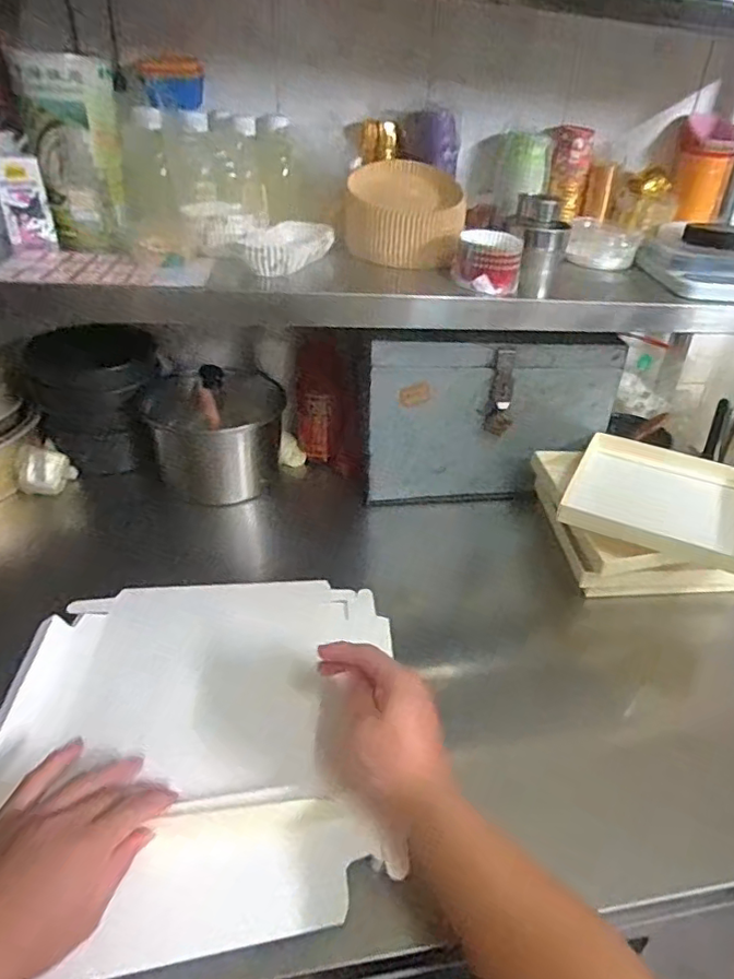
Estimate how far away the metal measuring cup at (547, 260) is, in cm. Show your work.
Edges: (547, 223), (541, 299)
Actual size ~ 10.6 cm
Apparent size = sqrt((547 - 541)**2 + (299 - 223)**2) = 76 px
Focal length ~ 610 px
Distance = focal length * actual size / apparent size = 610 * 10.6 / 76 = 85.1 cm
